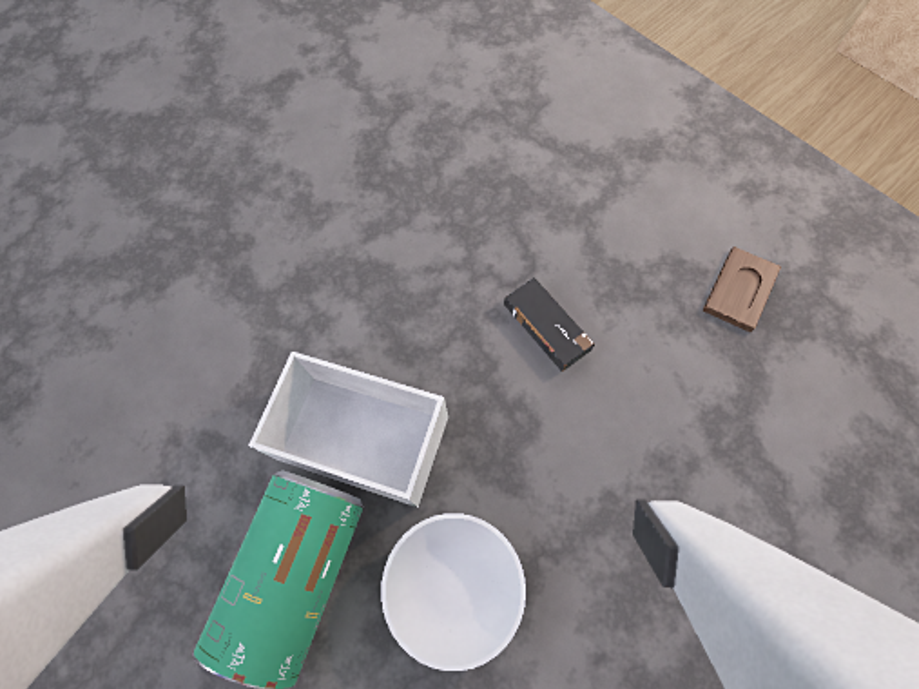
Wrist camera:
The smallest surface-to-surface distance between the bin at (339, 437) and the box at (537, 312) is 9.5cm.
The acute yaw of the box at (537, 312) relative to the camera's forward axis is 31 deg.
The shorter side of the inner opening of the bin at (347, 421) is 6.6cm.
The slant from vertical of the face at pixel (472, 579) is 90 deg.
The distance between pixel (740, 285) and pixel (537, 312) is 17.3cm.
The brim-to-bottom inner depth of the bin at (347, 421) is 5.2cm.
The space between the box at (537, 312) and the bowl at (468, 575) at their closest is 13.4cm.
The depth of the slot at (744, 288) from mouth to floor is 0.4cm.
